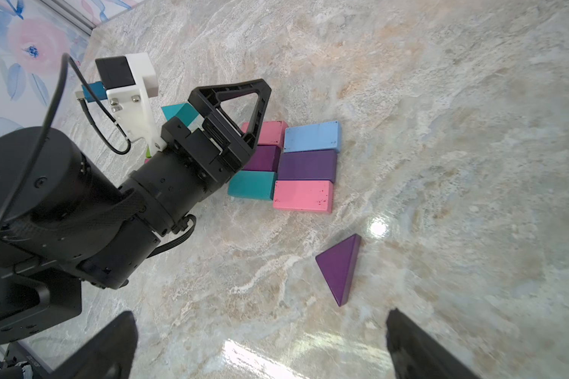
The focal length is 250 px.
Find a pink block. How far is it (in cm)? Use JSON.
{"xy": [297, 195], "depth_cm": 26.7}
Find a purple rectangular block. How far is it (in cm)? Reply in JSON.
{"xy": [264, 159], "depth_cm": 30.1}
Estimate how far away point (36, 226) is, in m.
0.133
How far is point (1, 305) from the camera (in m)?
0.164
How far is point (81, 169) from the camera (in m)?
0.145
